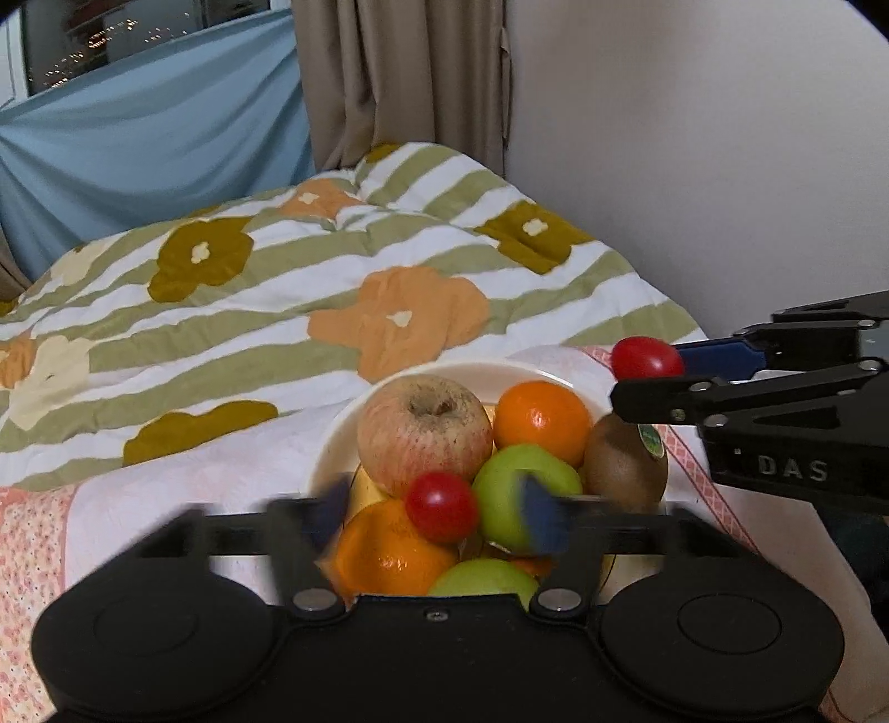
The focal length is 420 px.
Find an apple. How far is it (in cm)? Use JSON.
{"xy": [421, 422], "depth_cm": 19.5}
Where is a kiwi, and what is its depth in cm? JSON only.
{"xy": [625, 460], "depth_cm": 18.0}
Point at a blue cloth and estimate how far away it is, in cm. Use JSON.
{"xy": [195, 121], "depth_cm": 90.9}
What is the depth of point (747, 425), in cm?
8.7
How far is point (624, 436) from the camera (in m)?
0.19
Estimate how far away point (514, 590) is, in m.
0.13
